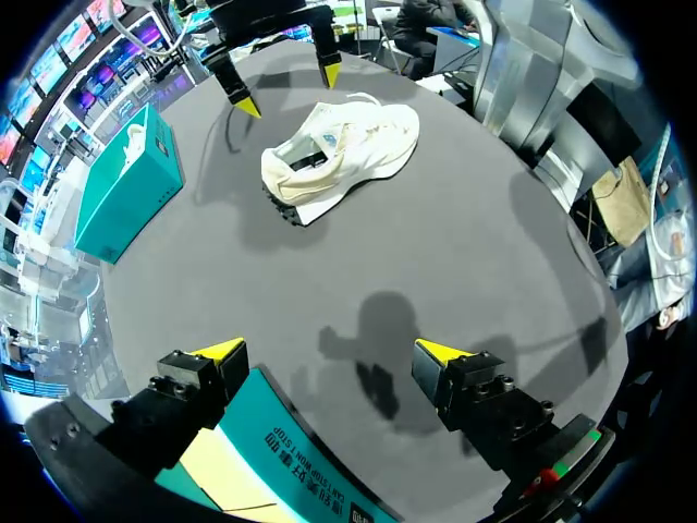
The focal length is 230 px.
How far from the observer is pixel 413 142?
1.064ft

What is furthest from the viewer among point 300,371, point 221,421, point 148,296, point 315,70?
point 315,70

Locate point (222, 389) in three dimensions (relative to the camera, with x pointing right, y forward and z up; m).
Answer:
(-0.046, 0.071, -0.050)

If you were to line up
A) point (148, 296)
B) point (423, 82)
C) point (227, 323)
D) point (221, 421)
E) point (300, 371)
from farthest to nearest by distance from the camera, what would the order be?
point (423, 82)
point (148, 296)
point (227, 323)
point (300, 371)
point (221, 421)

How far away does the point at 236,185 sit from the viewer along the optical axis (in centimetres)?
38.0

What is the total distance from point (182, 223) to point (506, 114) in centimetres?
93.7

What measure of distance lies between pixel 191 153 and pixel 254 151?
209mm

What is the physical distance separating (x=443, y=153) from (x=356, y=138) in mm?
190

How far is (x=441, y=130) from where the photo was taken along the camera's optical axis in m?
0.373

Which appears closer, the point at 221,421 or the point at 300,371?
the point at 221,421

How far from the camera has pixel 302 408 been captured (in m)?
0.261

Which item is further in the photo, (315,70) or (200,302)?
(315,70)

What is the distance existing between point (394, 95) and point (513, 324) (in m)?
0.513

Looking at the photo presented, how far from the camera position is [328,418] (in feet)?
0.833

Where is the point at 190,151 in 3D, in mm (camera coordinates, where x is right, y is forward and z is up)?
(-381, 441, 274)

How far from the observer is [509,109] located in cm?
45.7

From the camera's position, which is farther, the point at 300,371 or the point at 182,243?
the point at 182,243

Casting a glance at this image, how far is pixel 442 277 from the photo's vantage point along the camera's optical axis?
294mm

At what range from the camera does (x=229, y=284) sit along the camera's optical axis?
32.4cm

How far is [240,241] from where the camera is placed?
344 millimetres

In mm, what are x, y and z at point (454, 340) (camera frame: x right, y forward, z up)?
(150, 267, -106)

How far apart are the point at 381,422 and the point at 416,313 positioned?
0.509ft

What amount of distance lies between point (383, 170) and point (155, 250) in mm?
468
